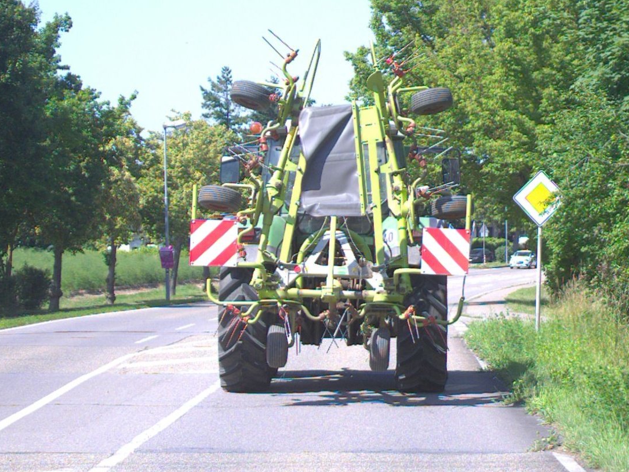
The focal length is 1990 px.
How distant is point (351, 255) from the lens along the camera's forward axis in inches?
697

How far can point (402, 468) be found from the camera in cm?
1315

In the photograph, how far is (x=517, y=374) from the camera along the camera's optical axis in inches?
876

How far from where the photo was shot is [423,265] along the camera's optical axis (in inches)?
706

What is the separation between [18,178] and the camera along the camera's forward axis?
60426mm

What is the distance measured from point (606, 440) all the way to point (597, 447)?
0.11 m

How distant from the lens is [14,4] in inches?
2236

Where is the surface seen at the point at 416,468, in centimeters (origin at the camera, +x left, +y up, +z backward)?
(-68, -153, -1316)

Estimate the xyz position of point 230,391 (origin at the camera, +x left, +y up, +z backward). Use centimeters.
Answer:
(86, -158, -2034)

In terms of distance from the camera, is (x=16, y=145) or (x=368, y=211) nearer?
(x=368, y=211)

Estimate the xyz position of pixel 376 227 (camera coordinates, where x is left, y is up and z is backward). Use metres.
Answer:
(-0.62, 0.08, -19.79)

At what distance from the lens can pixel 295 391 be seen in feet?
66.3

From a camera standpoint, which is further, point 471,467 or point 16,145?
point 16,145

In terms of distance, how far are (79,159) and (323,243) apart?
45.0 meters

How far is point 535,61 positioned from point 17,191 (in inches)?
631

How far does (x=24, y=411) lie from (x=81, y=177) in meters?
46.3

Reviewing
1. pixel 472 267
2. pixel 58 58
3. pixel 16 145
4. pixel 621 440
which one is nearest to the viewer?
pixel 621 440

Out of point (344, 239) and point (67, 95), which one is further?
point (67, 95)

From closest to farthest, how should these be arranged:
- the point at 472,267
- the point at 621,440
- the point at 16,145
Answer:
the point at 621,440 < the point at 472,267 < the point at 16,145

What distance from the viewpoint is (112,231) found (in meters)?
77.3

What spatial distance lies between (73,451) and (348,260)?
6220mm

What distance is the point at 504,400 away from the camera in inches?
750

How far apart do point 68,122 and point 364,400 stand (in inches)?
1662
